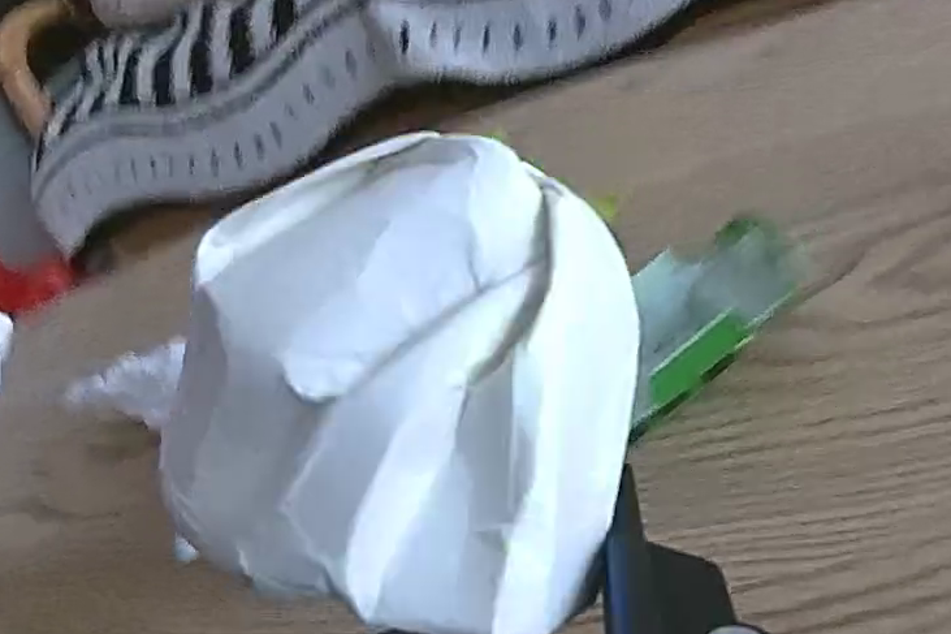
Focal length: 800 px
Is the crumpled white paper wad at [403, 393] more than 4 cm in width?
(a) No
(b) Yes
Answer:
(b)
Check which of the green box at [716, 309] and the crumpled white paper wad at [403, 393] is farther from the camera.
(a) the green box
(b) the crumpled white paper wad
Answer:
(a)
